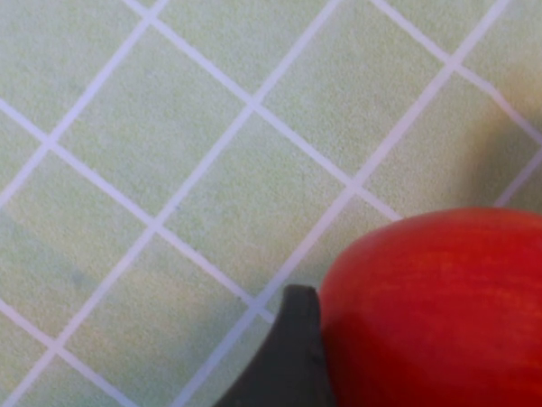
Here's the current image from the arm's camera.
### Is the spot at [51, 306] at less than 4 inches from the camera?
Nope

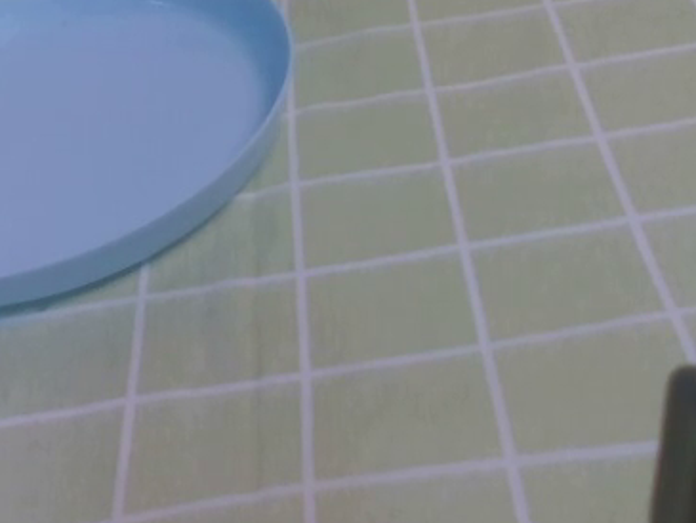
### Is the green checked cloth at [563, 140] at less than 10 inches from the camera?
Nope

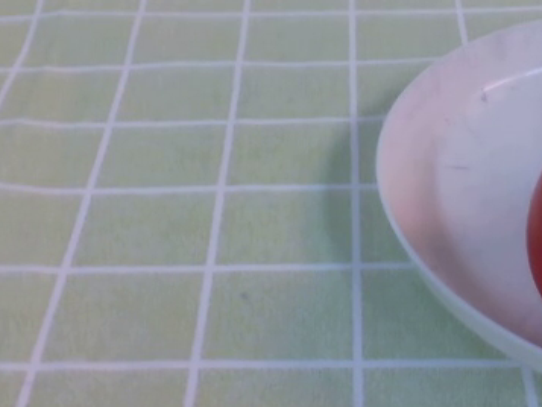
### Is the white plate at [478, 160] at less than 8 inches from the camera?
Nope

